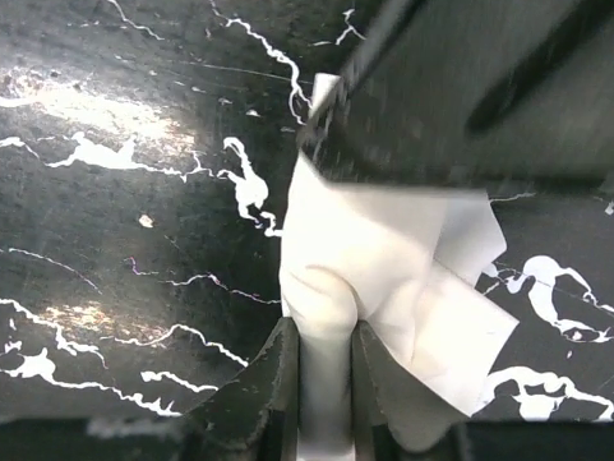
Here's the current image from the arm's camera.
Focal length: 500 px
What's the depth to the spot at pixel <553, 67>? Reply in plain English.
Answer: The camera sees the spot at pixel <553, 67> at a depth of 0.067 metres.
Distance of the spot at pixel <105, 327> from the lens? Reply in plain English.
Answer: The spot at pixel <105, 327> has a depth from the camera of 0.146 metres.
Camera distance of the spot at pixel <372, 211>? Reply in plain English.
Answer: The z-distance from the camera to the spot at pixel <372, 211> is 0.126 metres.
Can you tell if the spot at pixel <114, 86> is more than 0.06 metres away from the camera?
Answer: yes
For this photo, is the spot at pixel <83, 294> or the spot at pixel <361, 153> closer to the camera? Reply in plain English.
Answer: The spot at pixel <83, 294> and the spot at pixel <361, 153> differ in depth, and the closer of them is the spot at pixel <361, 153>.
How far is it from the spot at pixel <553, 67> over to the spot at pixel <107, 234>? Reply in plain English.
Answer: The Euclidean distance from the spot at pixel <553, 67> to the spot at pixel <107, 234> measures 0.117 metres.
Depth estimate for the spot at pixel <107, 234>, please. Reply in plain English.
Answer: The estimated depth of the spot at pixel <107, 234> from the camera is 0.141 metres.
Give an estimate of the distance between the spot at pixel <372, 211> and the spot at pixel <114, 86>. Reply in plain English.
Answer: Measured in 3D, the distance from the spot at pixel <372, 211> to the spot at pixel <114, 86> is 0.074 metres.
